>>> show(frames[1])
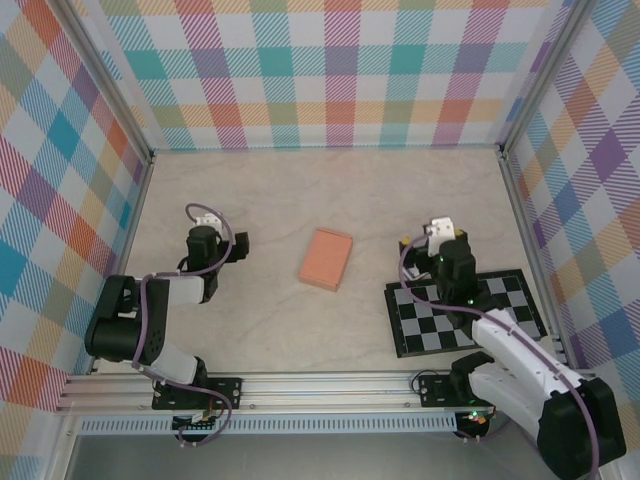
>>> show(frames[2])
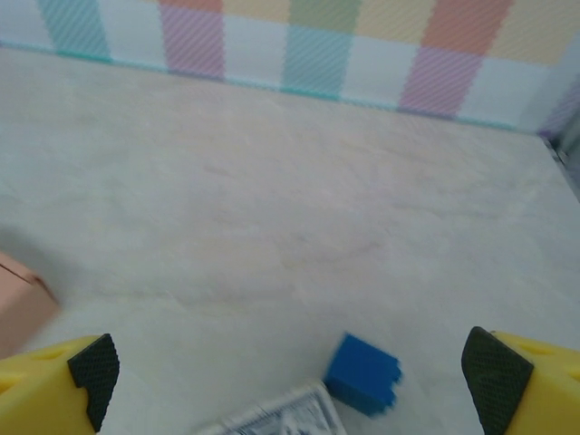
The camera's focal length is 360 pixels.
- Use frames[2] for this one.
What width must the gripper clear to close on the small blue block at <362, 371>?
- 4.1 centimetres
